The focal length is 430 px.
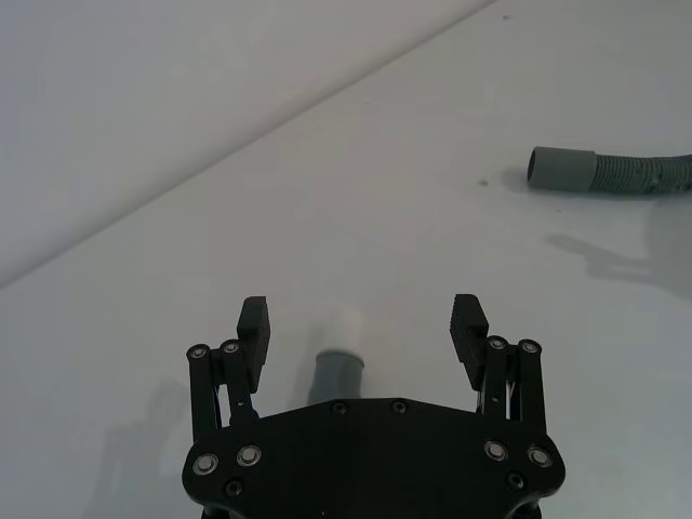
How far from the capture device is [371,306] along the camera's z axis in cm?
24.3

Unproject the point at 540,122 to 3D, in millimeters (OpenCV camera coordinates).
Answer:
(172, -122, 373)

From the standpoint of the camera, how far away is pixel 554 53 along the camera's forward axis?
1.483 ft

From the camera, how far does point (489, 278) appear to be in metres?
0.266

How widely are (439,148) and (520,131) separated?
0.268 ft

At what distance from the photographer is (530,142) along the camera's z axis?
1.162 feet

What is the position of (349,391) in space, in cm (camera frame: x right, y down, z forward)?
(0.2, 6.4, 20.8)

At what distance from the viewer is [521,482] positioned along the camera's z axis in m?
0.095

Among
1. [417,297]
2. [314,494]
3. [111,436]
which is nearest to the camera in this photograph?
[314,494]

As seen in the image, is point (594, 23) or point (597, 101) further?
point (594, 23)

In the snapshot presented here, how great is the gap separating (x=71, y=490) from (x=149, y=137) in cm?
20.1

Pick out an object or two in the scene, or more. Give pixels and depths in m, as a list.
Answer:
- grey cuff [337, 374]: 0.213 m

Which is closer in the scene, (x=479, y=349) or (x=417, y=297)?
(x=479, y=349)

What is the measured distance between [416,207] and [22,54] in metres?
0.232

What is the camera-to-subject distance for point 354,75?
393 millimetres

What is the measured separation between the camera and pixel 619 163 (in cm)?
30.2

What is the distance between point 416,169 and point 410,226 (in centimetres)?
6.1

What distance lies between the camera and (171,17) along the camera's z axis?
24.1cm
